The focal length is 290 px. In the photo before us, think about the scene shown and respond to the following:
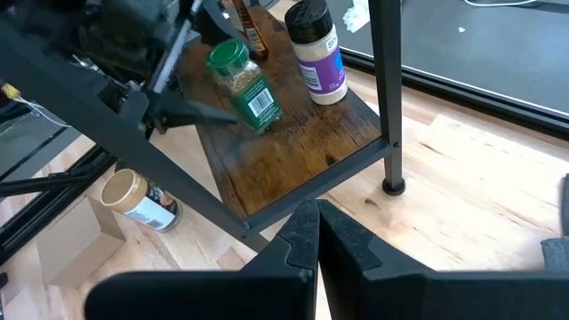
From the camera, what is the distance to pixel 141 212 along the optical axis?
1.336ft

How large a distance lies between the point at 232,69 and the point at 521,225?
363 millimetres

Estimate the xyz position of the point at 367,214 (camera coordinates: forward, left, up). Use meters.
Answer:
(0.384, -0.103, -0.072)

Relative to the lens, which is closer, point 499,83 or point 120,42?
point 120,42

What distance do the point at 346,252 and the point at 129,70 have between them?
29.4 centimetres

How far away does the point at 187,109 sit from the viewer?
27.8cm

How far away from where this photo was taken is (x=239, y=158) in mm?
357

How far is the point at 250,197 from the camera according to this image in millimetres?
320

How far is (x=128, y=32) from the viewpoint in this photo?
0.257 metres

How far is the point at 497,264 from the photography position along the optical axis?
1.015 ft

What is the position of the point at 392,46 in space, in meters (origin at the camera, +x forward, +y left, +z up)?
(0.218, -0.078, 0.087)

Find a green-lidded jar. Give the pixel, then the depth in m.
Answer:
[244,84], 0.314 m

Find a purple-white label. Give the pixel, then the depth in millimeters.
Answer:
[324,73], 318 millimeters

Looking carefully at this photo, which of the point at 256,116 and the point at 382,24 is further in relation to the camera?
the point at 256,116

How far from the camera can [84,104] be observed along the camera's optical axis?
0.511 ft

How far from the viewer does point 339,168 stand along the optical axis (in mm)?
306

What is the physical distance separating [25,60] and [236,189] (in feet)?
0.734

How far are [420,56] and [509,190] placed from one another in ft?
4.833

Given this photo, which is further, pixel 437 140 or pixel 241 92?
pixel 437 140
